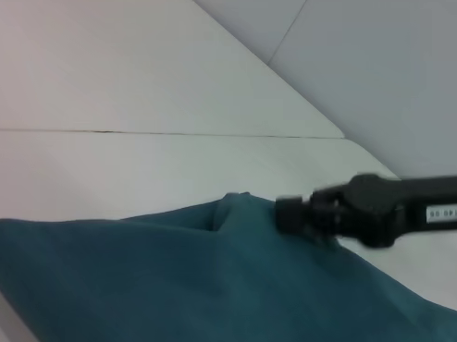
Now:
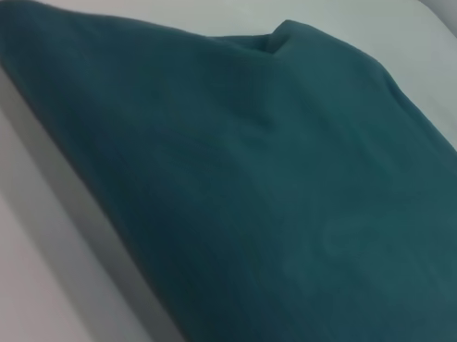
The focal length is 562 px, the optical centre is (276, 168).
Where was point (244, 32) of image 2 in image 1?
[196, 200]
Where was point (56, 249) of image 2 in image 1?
out of view
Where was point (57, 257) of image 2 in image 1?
out of view
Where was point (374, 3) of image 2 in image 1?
[308, 149]
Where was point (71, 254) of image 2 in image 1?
out of view
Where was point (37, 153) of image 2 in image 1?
out of view
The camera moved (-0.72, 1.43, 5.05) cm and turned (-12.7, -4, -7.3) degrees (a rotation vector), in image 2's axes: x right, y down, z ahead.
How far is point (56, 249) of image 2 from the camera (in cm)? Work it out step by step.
In image 1: out of view, so can't triangulate
Depth ≈ 19.4 cm
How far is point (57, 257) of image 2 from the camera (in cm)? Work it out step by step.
In image 1: out of view, so can't triangulate
Depth ≈ 19.3 cm
